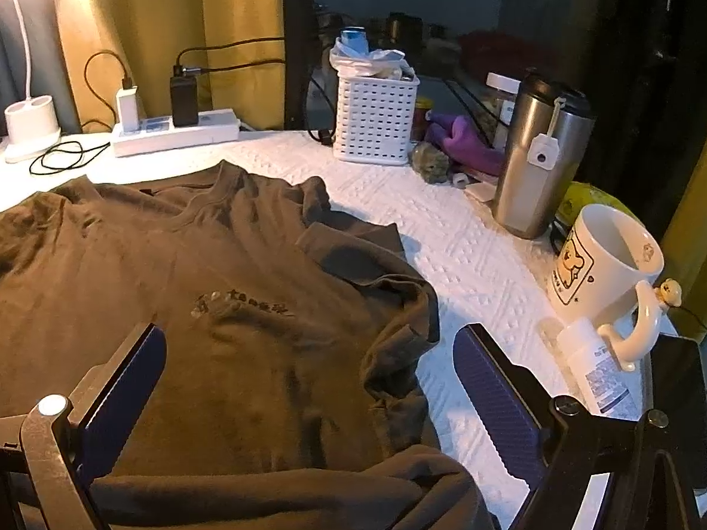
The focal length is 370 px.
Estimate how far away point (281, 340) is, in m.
0.241
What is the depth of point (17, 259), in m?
0.276
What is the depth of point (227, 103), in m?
0.534
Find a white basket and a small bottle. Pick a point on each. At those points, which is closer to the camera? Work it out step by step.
White basket: at (374, 108), depth ≈ 42.5 cm
Small bottle: at (590, 359), depth ≈ 19.6 cm
Comparison: 19.6 < 42.5
Closer: small bottle
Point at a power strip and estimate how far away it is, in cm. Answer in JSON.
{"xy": [218, 124], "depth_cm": 49.9}
